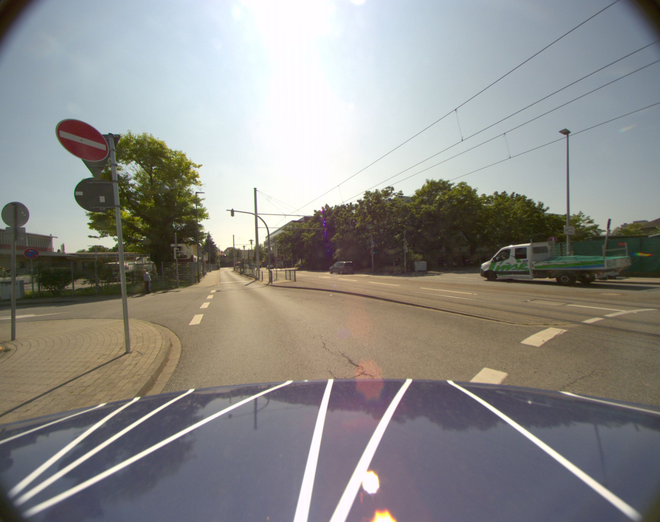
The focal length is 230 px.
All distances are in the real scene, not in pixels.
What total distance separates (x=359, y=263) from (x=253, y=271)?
565 inches

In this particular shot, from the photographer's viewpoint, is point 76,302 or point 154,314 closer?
point 154,314

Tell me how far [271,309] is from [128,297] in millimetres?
12251

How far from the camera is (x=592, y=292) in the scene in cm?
1013

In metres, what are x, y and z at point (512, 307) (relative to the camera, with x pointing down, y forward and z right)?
(1.39, 7.42, 5.82)

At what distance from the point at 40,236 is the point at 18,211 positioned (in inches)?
2357

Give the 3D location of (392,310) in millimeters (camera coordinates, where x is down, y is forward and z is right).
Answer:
(1594, 7914, 2071)

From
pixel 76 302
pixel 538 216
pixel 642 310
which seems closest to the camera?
pixel 642 310

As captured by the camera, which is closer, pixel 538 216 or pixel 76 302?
pixel 76 302

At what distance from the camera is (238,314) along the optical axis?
832 centimetres

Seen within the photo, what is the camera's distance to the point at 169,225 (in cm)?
2138

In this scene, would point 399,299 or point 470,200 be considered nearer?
point 399,299

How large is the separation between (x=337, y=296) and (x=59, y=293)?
17.7 metres

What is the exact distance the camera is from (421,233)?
31819 millimetres

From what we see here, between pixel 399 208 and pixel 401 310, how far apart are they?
924 inches

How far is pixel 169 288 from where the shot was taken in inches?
715

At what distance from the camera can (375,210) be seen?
2822cm

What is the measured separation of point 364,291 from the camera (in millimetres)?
12314

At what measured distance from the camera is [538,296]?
30.5 feet

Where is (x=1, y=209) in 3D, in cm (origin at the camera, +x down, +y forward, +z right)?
(-121, 515, -733)

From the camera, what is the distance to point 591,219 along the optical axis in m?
49.0

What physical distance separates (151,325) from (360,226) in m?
25.8

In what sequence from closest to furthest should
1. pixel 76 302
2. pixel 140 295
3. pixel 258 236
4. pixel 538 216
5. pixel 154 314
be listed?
pixel 154 314, pixel 76 302, pixel 140 295, pixel 258 236, pixel 538 216
